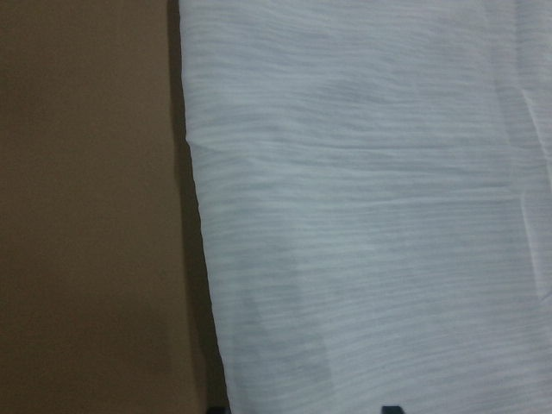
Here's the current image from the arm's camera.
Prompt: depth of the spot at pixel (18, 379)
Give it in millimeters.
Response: Looks like 158 millimeters.

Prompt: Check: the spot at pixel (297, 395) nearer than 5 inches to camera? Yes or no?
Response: No.

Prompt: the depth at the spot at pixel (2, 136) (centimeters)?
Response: Somewhere near 17.1 centimeters.

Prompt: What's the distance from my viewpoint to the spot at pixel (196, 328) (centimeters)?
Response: The camera is 17.9 centimeters from the spot at pixel (196, 328).

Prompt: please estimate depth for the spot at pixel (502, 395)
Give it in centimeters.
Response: About 20.9 centimeters from the camera.

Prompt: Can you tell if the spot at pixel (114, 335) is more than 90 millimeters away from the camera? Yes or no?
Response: Yes.

